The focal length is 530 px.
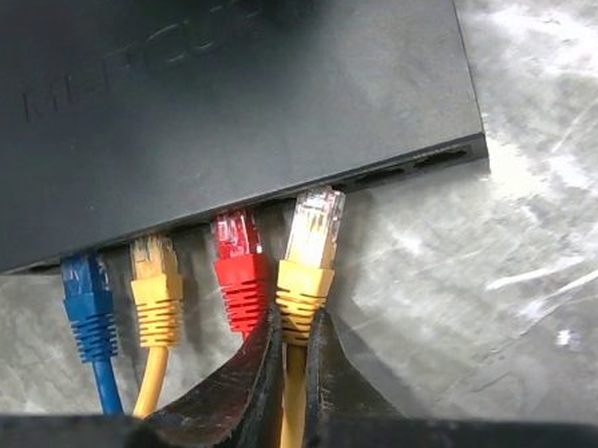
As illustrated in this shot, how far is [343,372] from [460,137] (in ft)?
0.21

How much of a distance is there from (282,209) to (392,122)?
0.05 m

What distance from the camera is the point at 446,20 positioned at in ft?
0.42

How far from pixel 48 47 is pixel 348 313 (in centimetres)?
12.4

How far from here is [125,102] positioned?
158mm

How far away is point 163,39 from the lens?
154mm

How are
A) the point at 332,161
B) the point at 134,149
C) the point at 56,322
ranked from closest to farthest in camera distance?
1. the point at 332,161
2. the point at 134,149
3. the point at 56,322

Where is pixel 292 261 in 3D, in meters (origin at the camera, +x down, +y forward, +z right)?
(0.010, 0.144, -0.002)

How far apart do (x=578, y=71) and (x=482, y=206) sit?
0.138ft

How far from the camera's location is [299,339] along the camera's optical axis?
13.6 cm

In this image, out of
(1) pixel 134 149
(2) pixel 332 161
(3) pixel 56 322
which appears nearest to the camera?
(2) pixel 332 161

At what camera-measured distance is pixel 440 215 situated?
0.15m

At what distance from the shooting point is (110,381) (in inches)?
6.74

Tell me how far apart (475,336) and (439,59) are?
0.237ft

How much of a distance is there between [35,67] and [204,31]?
0.06 m

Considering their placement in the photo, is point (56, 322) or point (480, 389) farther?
point (56, 322)

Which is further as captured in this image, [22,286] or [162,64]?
[22,286]

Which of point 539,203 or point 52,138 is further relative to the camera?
point 52,138

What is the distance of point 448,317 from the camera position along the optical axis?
0.468ft

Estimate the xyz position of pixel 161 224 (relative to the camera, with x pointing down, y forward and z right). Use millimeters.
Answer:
(0, 151, -39)

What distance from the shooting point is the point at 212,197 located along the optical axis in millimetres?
146

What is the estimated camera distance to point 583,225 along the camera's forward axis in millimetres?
132

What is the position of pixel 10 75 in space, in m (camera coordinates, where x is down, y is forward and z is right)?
(-0.047, 0.174, -0.093)
